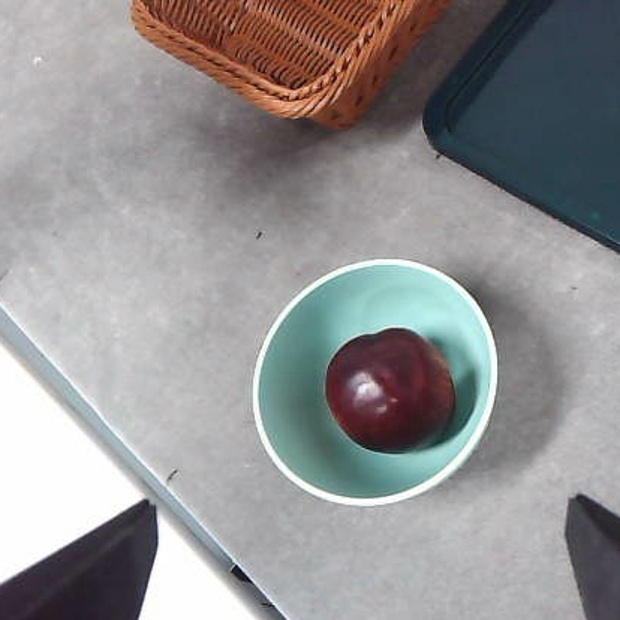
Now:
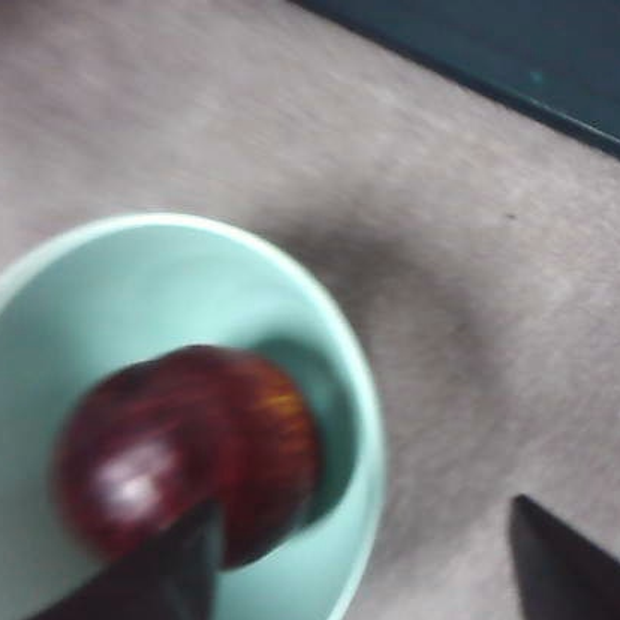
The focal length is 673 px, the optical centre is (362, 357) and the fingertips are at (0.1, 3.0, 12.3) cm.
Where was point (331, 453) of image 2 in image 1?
[460, 401]
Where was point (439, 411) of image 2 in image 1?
[523, 389]
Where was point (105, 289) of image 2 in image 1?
[347, 301]
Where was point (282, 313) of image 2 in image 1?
[442, 325]
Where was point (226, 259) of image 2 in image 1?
[418, 288]
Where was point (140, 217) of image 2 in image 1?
[371, 261]
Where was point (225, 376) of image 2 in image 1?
[416, 342]
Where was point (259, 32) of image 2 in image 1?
[438, 178]
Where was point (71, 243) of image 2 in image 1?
[330, 275]
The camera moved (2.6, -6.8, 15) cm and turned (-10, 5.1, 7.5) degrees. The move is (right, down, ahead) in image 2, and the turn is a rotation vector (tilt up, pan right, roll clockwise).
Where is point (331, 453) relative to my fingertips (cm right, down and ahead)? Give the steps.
In image 1: (460, 401)
Lens distortion: small
With the camera's turn undone = (460, 401) rotated by (10, -5.1, -7.5) degrees = (397, 274)
Parallax in y = 274 − 453 = -179 px
Pixels from centre = 274 − 357 = -83 px
Depth = (focal length × move down − pixels from centre × move ahead) ÷ parallax = (673 × (-6.8) − (-83) × 15) ÷ (-179) = (-4576.4 − (-1245)) ÷ (-179) = -3331.4 ÷ (-179) = 18.6 cm
Right of the camera = (x − centre x) × depth ÷ focal length = (331 − 362) × 18.6 ÷ 673 = -0.9 cm
Down from the camera = (y − centre y) × depth ÷ focal length = (453 − 357) × 18.6 ÷ 673 = 2.7 cm
Offset = (right, down, depth) − fingertips = (-0.9, 2.7, 18.6) − (0.1, 3.0, 12.3) = (-1.0, -0.3, 6.3) cm
Between the fingers? no
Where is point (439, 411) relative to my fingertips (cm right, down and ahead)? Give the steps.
In image 1: (523, 389)
Lens distortion: small
With the camera's turn undone = (523, 389) rotated by (10, -5.1, -7.5) degrees = (457, 254)
Parallax in y = 254 − 411 = -157 px
Pixels from centre = 254 − 357 = -103 px
Depth = (focal length × move down − pixels from centre × move ahead) ÷ parallax = (673 × (-6.8) − (-103) × 15) ÷ (-157) = (-4576.4 − (-1545)) ÷ (-157) = -3031.4 ÷ (-157) = 19.3 cm
Right of the camera = (x − centre x) × depth ÷ focal length = (439 − 362) × 19.3 ÷ 673 = 2.2 cm
Down from the camera = (y − centre y) × depth ÷ focal length = (411 − 357) × 19.3 ÷ 673 = 1.5 cm
Offset = (right, down, depth) − fingertips = (2.2, 1.5, 19.3) − (0.1, 3.0, 12.3) = (2.1, -1.5, 7.0) cm
Between the fingers? no
